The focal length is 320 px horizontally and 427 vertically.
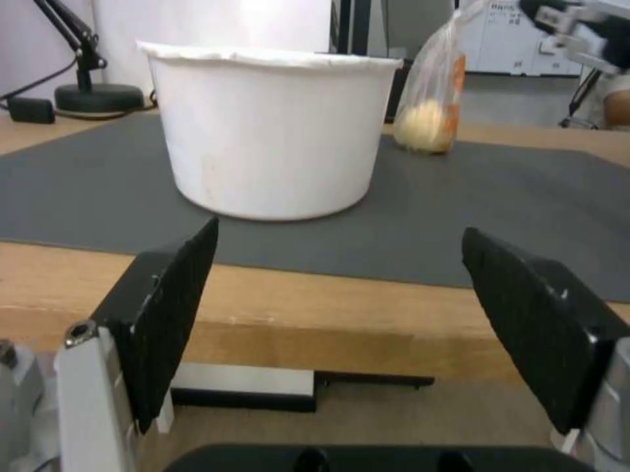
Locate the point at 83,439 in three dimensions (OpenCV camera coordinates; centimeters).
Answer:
(-4.2, 2.8, 5.8)

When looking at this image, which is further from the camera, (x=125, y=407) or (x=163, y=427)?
(x=163, y=427)

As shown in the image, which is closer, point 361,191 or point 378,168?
point 361,191

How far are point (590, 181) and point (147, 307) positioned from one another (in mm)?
517

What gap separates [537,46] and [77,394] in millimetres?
3491

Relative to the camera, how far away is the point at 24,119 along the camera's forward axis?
18.73 inches

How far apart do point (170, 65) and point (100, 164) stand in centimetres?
19.1

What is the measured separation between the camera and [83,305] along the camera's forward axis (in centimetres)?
17.1

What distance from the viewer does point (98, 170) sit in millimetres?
329

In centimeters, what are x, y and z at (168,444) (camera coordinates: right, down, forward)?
(-44.5, 48.5, 97.1)

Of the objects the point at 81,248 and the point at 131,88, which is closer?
the point at 81,248

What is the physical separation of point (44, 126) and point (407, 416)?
3.691ft

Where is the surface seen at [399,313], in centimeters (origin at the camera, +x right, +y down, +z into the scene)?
(4.8, 3.3, 18.1)

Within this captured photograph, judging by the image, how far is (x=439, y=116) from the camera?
43.5 centimetres

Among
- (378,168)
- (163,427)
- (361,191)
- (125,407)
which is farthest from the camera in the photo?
(163,427)

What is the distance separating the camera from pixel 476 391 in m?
1.20

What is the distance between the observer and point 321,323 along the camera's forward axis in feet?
0.56

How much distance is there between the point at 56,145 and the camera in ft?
1.28

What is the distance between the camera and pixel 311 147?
0.759ft

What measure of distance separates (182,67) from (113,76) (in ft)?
2.34

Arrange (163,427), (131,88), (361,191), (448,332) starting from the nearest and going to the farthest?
(448,332) < (361,191) < (131,88) < (163,427)

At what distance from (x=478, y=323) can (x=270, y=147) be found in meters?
0.15

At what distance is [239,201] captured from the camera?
24.3 cm
